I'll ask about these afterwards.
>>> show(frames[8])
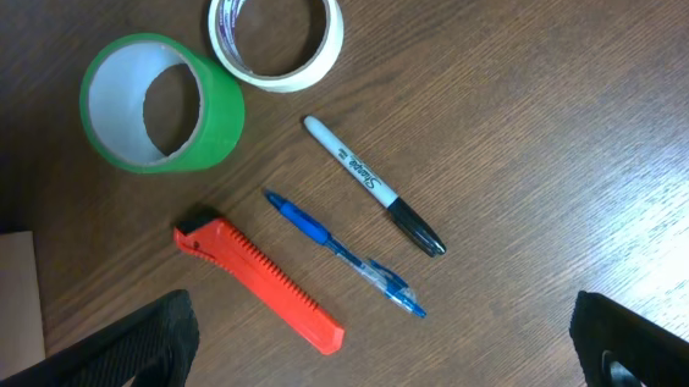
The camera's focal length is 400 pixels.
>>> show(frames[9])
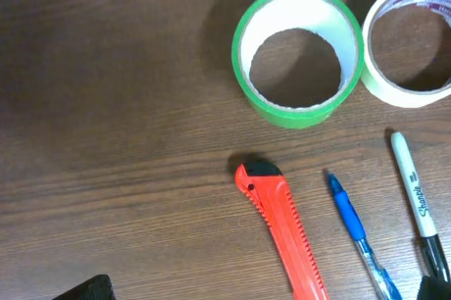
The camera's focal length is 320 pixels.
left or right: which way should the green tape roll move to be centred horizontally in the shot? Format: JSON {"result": "left"}
